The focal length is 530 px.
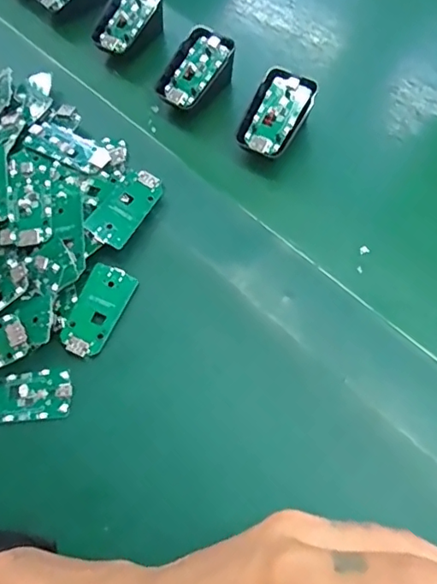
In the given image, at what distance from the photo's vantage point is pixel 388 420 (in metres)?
0.319

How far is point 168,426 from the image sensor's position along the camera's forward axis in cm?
33.7

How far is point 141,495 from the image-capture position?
31.8 cm

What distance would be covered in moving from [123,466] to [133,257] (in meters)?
0.138

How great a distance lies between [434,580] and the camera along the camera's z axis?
167mm

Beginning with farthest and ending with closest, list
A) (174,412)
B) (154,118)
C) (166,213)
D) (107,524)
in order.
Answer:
(154,118)
(166,213)
(174,412)
(107,524)

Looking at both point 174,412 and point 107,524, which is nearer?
point 107,524

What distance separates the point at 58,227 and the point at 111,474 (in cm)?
16.7

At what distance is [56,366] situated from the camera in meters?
0.345

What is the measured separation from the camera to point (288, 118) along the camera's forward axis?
1.306 feet

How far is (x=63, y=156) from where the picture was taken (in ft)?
1.277

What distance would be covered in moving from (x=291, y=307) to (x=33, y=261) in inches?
6.86

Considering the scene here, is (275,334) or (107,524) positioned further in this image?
(275,334)

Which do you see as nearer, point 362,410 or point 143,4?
point 362,410

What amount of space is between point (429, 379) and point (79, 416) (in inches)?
8.55

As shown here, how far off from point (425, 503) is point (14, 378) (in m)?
0.260

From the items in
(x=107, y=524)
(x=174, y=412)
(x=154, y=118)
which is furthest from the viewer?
(x=154, y=118)

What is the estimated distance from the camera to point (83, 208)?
371mm

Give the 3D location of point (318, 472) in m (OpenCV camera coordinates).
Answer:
(0.060, 0.108, 0.322)

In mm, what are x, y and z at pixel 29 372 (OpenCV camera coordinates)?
(-123, 52, 346)

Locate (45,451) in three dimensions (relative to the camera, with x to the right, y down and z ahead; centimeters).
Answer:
(-10.5, 9.7, 32.6)

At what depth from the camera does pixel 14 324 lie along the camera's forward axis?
0.336m

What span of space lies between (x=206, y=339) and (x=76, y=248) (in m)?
0.108
